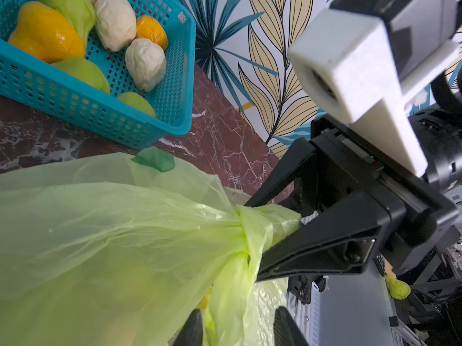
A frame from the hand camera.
Question: What left-right shift would put the TCP in line with the knot located at (245, 235)?
Answer: 0.4 centimetres to the right.

Question: Self-check: in my camera frame, up or down to aim at the knot located at (245, 235)?
Options: up | down
Answer: up

Question: Report the distance the knot located at (245, 235) lies ahead of the fingertips along the gripper's heading.
Options: 2.4 centimetres | 4.1 centimetres
Answer: 4.1 centimetres

